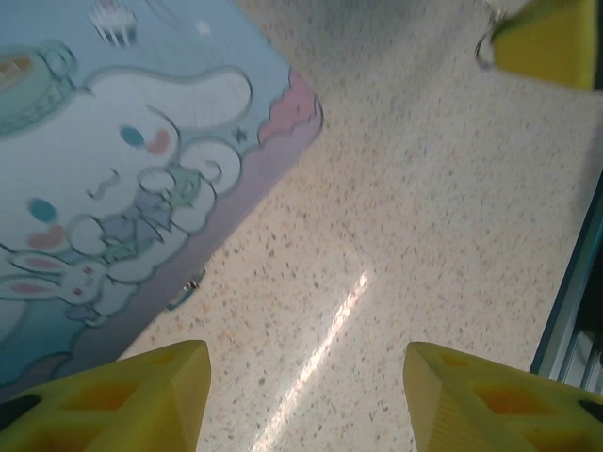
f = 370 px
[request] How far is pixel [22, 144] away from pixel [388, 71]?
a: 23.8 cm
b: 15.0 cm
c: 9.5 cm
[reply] a
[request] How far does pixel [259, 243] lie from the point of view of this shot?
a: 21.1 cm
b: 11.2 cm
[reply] a
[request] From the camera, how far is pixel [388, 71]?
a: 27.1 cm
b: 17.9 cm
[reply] a
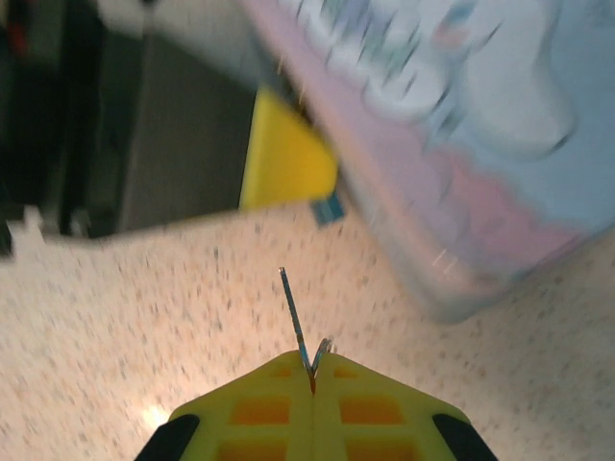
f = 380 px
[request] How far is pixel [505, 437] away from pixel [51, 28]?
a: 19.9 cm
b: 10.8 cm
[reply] a
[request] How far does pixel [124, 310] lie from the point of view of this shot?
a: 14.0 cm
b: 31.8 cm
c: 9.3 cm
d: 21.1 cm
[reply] d
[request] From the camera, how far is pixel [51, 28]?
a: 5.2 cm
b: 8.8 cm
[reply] b
